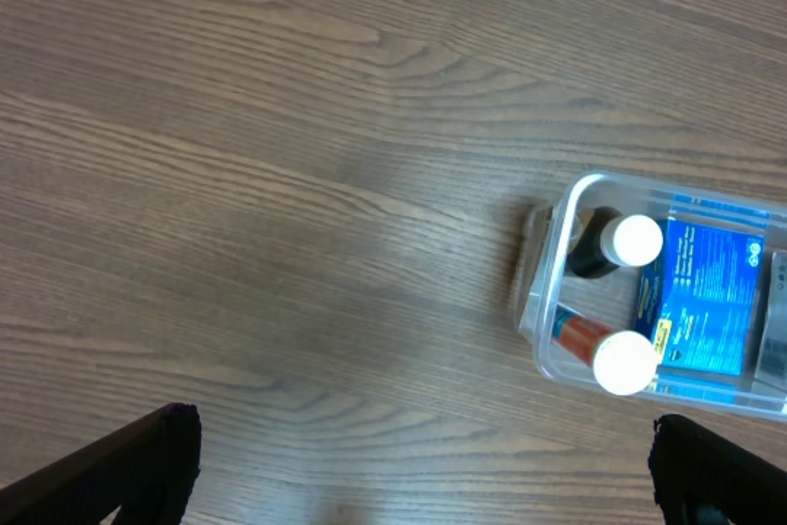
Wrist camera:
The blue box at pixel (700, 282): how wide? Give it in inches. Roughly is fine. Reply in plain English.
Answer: 3 inches
